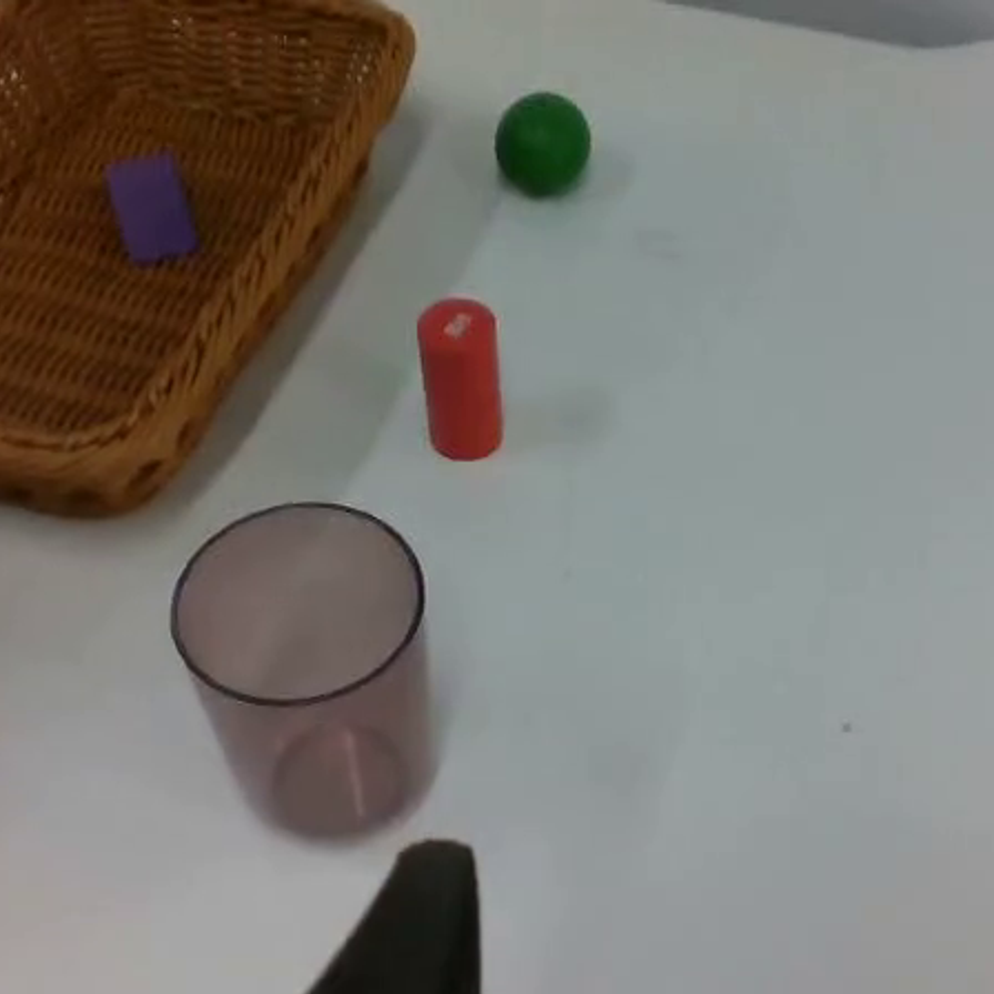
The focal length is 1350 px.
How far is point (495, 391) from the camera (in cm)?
51.3
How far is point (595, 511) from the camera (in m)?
0.51
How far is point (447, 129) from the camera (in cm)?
67.1
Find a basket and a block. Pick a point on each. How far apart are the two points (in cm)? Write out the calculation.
Basket: at (9, 331), depth ≈ 56.8 cm
Block: at (156, 209), depth ≈ 58.0 cm
Offset across the image ≈ 7.9 cm
Depth offset = 58.0 - 56.8 = 1.2 cm
Total distance = √(offset across the image² + depth offset²) = √(7.9² + 1.2²) = 8.0 cm
